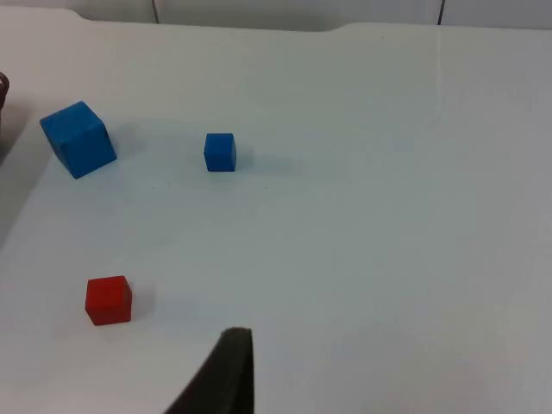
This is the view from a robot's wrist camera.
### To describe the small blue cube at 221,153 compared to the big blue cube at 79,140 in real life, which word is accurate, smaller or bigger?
smaller

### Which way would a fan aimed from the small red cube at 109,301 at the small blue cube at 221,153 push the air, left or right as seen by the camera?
right

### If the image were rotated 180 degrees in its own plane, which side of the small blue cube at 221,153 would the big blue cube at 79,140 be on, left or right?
right

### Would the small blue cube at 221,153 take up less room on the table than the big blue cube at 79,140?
yes

